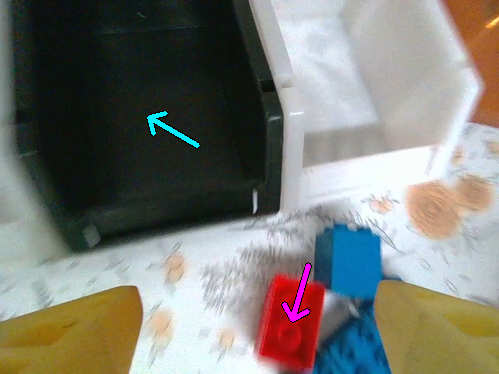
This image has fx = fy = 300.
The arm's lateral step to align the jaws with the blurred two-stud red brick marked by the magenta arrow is 2.2 cm to the right.
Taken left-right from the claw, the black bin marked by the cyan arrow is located 7.6 cm to the left.
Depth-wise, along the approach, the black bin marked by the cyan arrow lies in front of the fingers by 14.9 cm.
